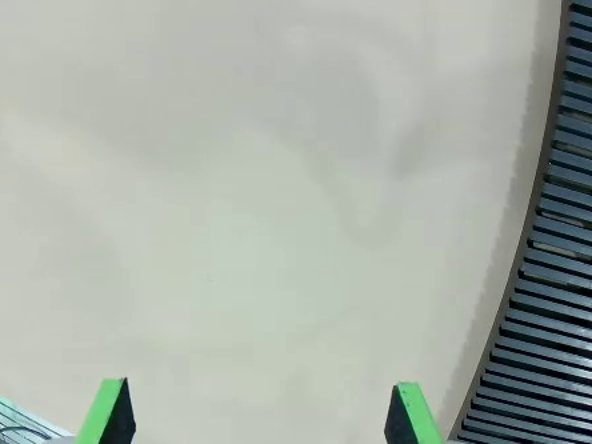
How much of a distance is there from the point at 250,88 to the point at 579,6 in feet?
0.562

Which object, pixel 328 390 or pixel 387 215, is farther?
pixel 328 390

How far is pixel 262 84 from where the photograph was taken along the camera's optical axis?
0.247 metres

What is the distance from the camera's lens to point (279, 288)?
277mm

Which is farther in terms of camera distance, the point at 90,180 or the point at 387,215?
the point at 90,180

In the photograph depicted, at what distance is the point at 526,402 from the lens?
227mm

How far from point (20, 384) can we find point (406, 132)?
1.357ft

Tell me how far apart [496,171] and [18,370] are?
1.421ft

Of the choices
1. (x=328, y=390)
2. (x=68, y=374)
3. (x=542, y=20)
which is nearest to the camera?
(x=542, y=20)

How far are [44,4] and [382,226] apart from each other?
262mm

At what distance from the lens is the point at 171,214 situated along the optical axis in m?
0.285

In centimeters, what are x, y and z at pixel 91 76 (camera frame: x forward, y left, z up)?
(27.5, 12.7, 9.5)

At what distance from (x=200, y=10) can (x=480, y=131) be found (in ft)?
0.527

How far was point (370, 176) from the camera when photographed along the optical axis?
0.244 m

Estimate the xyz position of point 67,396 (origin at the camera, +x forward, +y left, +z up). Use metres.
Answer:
(0.373, 0.204, -0.155)

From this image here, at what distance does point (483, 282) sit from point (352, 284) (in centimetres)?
7.2

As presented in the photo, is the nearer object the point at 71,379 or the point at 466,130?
the point at 466,130

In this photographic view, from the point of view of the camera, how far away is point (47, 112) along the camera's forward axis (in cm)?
29.3

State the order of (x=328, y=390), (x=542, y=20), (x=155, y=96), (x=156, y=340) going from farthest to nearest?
1. (x=156, y=340)
2. (x=328, y=390)
3. (x=155, y=96)
4. (x=542, y=20)

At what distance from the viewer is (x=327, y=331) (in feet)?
0.905

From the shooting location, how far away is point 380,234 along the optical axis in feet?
0.822

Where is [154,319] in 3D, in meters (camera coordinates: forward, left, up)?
(0.314, 0.097, -0.067)

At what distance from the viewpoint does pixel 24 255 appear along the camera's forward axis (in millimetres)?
339
